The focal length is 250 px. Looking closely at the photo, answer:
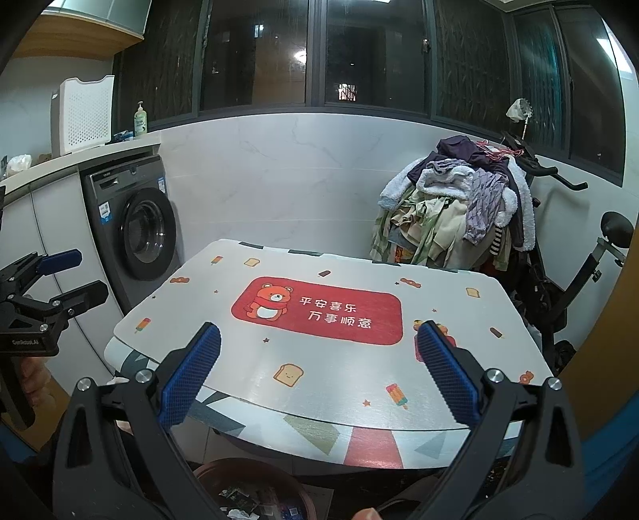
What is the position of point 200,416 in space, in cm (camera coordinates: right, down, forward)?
(-19.0, 25.4, 29.7)

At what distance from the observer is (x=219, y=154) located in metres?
1.191

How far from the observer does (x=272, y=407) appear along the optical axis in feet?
1.065

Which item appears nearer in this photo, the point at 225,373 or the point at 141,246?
the point at 225,373

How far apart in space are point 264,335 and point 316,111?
3.821ft

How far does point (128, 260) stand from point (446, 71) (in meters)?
2.137

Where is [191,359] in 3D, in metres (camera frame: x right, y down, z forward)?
(-0.050, 0.040, 0.080)

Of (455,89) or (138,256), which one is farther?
(455,89)

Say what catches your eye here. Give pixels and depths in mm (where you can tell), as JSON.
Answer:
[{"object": "round reddish-brown bin", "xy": [224, 470]}, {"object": "table", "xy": [471, 340], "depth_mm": 432}]

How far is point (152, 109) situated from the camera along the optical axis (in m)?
1.123

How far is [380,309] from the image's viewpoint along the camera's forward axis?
0.540 m

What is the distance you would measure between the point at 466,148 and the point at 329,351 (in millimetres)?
1078

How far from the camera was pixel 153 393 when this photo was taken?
0.060 meters

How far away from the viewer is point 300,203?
134.6 centimetres

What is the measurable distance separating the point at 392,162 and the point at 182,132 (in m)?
1.200

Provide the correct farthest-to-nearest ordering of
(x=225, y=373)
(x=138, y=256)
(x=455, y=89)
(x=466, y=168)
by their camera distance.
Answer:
1. (x=455, y=89)
2. (x=138, y=256)
3. (x=466, y=168)
4. (x=225, y=373)

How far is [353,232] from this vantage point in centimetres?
142.8

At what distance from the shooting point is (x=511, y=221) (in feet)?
2.496
